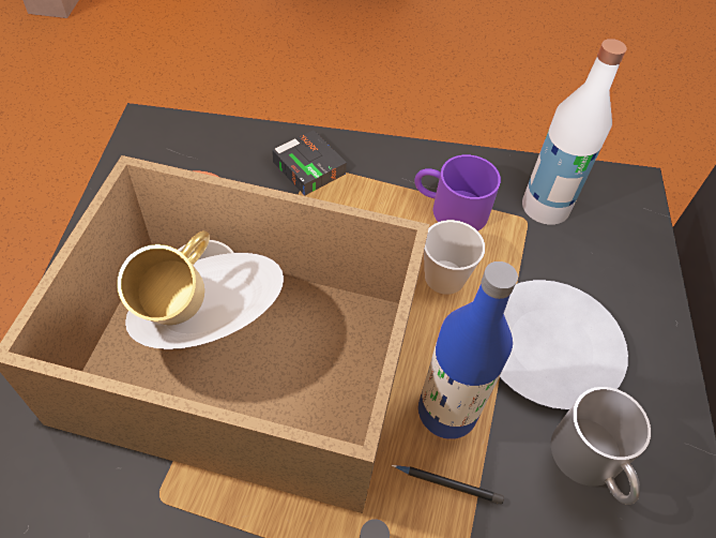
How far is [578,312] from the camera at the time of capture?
3.100 feet

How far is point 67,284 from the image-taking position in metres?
0.772

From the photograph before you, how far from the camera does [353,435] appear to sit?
83.0cm

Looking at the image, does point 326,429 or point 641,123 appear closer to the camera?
point 326,429

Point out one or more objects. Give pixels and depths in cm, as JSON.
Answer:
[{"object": "pen", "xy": [452, 483], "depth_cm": 79.6}, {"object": "plate", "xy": [222, 304], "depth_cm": 79.1}, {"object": "bottle", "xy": [469, 357], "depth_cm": 68.0}]

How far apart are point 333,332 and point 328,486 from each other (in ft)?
0.760

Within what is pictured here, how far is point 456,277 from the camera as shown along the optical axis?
90.9 centimetres

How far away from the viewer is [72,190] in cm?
201.4

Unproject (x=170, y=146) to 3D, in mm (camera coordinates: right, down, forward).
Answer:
(-309, -202, 1102)

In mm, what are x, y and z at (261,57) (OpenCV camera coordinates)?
(-349, -767, 2420)

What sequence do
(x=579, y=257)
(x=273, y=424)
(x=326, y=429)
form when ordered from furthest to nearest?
(x=579, y=257) → (x=326, y=429) → (x=273, y=424)

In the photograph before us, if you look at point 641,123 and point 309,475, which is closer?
point 309,475

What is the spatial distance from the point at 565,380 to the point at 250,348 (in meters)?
0.414

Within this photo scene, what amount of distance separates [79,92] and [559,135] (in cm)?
186.2

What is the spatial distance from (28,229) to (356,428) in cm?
147.1

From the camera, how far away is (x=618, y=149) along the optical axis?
7.346ft

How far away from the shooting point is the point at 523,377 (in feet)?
2.888

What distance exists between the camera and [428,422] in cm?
83.0
